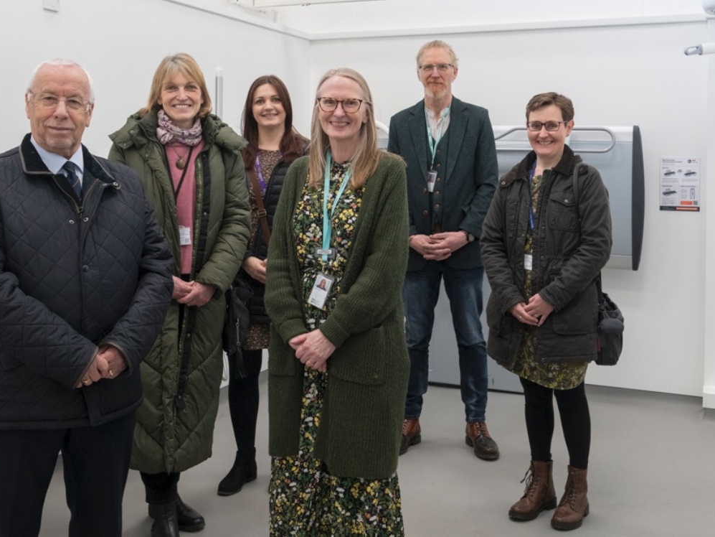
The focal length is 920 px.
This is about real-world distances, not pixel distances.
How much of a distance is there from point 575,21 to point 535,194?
7.50ft

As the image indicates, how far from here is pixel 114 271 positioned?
211 cm

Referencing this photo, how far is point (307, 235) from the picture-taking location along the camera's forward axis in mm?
2397

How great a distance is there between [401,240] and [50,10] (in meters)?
1.82

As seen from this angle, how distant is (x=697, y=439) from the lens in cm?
428

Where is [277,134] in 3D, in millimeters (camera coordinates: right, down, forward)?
(-287, -477, 3279)

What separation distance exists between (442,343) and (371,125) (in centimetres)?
288

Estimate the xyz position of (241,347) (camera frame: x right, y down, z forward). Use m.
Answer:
(-0.39, 0.27, 3.10)

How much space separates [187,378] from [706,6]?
10.00ft

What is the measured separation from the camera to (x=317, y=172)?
95.4 inches

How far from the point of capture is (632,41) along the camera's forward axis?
4.92 metres

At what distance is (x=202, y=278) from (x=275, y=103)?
75 centimetres

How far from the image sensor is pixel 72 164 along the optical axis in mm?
2126

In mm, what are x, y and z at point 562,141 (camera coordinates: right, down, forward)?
(668, -414, 3072)

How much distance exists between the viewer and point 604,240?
9.74ft

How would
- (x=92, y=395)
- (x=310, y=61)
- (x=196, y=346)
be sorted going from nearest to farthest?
1. (x=92, y=395)
2. (x=196, y=346)
3. (x=310, y=61)

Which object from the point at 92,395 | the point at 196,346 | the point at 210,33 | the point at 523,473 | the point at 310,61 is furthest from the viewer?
the point at 310,61

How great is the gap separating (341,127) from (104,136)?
1668mm

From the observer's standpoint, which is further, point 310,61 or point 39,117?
point 310,61

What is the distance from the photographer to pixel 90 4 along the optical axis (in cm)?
356

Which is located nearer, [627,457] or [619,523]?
[619,523]

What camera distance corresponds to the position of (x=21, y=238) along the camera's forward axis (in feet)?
6.53

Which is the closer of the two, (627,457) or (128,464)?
(128,464)
